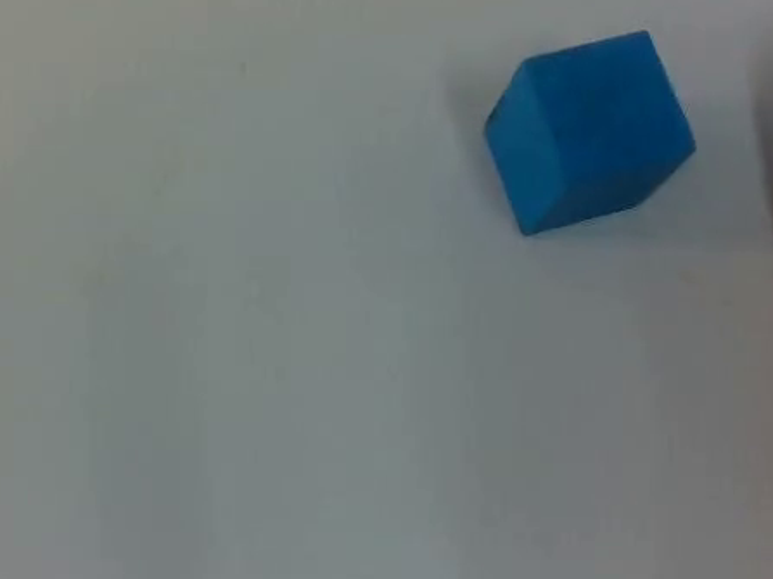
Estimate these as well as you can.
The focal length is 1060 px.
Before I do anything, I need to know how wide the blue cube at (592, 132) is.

70 millimeters

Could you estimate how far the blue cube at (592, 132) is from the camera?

373 millimeters

